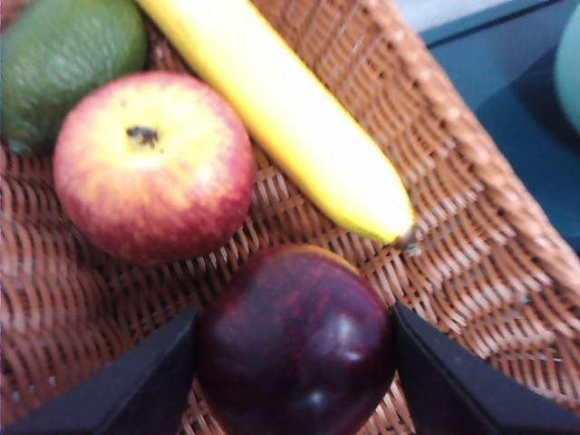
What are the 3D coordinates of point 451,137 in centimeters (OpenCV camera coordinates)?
(6.2, -3.2, 16.5)

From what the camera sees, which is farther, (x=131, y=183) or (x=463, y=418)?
(x=131, y=183)

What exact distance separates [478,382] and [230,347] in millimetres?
58

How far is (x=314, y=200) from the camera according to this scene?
0.590ft

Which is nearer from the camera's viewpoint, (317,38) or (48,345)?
(48,345)

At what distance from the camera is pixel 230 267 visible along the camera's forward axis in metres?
0.190

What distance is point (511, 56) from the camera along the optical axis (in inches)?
9.98

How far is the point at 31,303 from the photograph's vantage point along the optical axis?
5.66 inches

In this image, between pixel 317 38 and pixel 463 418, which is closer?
pixel 463 418

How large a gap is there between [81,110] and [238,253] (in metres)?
0.087

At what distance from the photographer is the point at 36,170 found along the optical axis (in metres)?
0.178

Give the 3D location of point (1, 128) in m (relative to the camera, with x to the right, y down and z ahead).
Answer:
(-0.118, -0.036, 0.165)

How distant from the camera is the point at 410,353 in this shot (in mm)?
103

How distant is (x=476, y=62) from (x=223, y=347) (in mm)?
230

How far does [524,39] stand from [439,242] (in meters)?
0.168

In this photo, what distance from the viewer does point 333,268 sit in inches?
4.56

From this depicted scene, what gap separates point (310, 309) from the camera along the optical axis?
10.5cm

